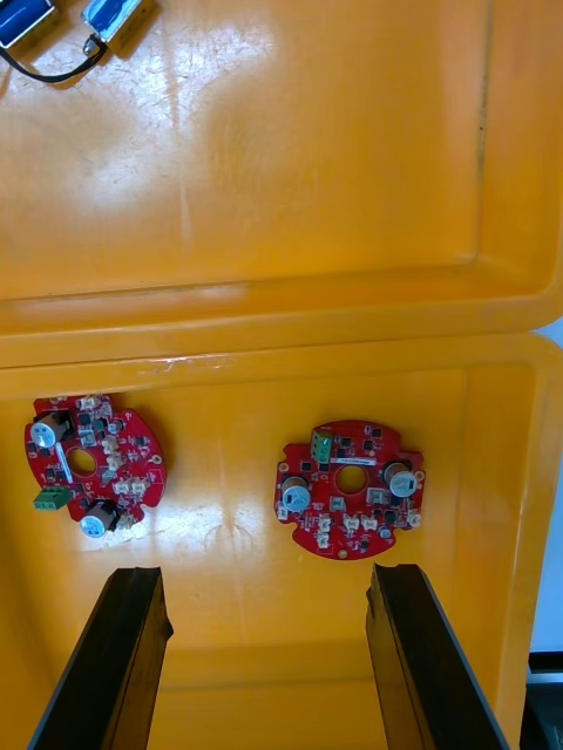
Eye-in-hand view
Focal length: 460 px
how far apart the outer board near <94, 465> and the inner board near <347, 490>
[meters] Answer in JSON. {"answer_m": 0.157}
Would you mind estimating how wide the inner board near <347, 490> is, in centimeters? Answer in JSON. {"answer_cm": 9.0}
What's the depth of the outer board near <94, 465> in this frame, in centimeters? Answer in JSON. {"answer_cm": 28.2}
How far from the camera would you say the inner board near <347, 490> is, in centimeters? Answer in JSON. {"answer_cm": 28.6}
